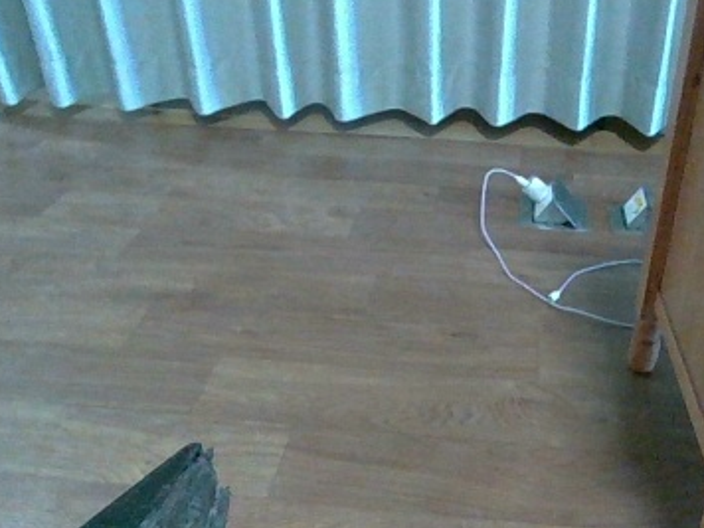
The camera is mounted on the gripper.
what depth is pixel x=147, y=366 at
105 centimetres.

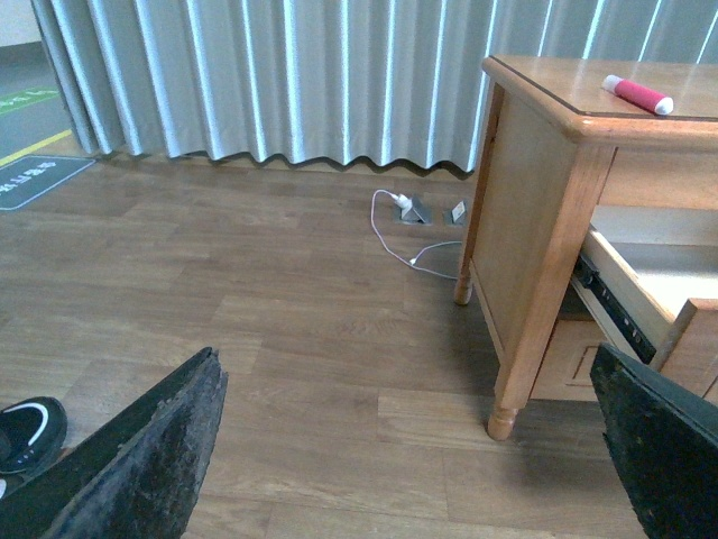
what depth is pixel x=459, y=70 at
156 centimetres.

